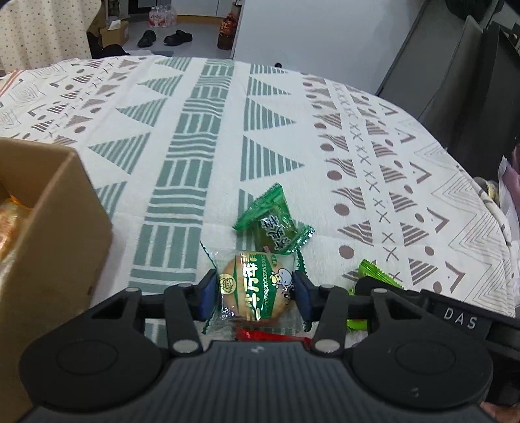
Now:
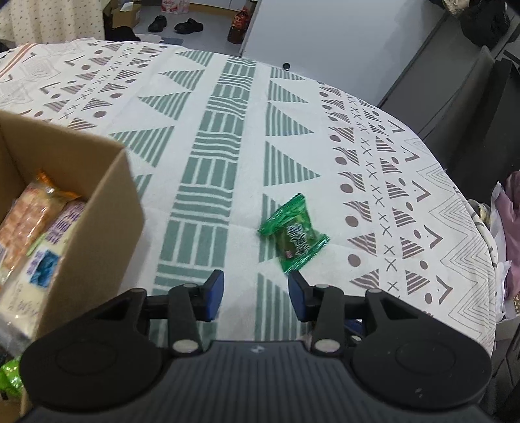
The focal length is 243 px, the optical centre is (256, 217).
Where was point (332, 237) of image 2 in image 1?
[319, 228]
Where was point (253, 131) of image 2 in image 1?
[231, 128]
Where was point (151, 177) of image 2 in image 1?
[126, 184]
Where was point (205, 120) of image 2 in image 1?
[182, 123]
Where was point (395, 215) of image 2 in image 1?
[393, 200]
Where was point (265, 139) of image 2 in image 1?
[243, 134]
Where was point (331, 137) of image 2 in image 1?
[315, 125]
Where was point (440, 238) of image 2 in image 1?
[446, 220]
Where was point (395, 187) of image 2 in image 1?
[390, 170]
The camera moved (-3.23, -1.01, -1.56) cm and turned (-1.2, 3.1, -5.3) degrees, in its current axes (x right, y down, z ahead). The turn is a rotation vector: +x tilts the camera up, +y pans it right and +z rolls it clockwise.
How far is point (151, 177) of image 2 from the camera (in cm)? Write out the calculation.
Same point in image 1: (126, 184)
Lens distortion: too large to triangulate
Estimated depth ≈ 22.2 cm
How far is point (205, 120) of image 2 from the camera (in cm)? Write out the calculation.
Same point in image 1: (182, 123)
Lens distortion: too large to triangulate
Estimated depth ≈ 28.3 cm
